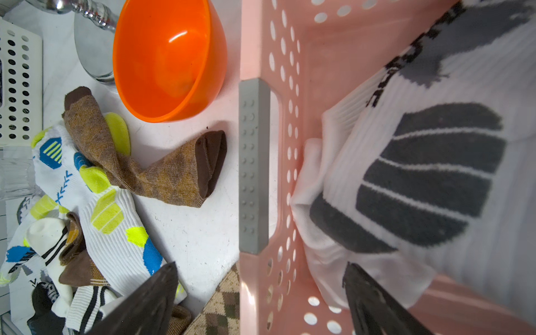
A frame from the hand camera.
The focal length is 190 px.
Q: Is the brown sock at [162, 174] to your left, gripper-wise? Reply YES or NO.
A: YES
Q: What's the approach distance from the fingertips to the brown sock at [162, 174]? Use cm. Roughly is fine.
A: ~11 centimeters
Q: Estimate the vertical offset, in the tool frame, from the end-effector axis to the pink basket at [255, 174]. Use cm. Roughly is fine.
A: up 4 centimeters
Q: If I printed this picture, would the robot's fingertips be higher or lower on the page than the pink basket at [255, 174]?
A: lower
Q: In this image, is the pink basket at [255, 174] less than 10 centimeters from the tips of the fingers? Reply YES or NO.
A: YES
